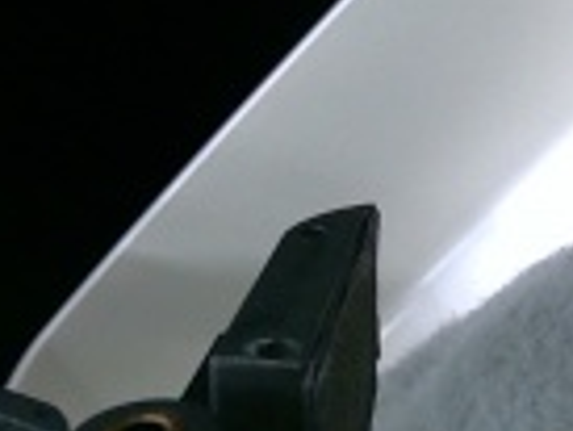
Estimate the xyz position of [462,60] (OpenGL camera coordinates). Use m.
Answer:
(0.055, 0.048, -0.279)

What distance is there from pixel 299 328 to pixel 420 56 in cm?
21.1

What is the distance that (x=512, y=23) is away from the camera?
27.4cm

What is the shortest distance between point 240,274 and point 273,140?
5.1 cm

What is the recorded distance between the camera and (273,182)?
0.295 meters

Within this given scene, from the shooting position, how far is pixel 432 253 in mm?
323

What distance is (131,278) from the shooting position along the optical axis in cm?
30.7

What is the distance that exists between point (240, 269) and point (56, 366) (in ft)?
0.217

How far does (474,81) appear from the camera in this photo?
0.935 feet

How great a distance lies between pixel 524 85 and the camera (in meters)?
0.289

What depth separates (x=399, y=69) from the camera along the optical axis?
27.8cm

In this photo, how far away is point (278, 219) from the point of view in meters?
0.303

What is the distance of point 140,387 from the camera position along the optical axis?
0.324 metres

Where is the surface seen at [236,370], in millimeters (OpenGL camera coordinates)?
(-4, -12, -73)

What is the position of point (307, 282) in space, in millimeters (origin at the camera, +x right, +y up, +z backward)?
(2, -6, -87)
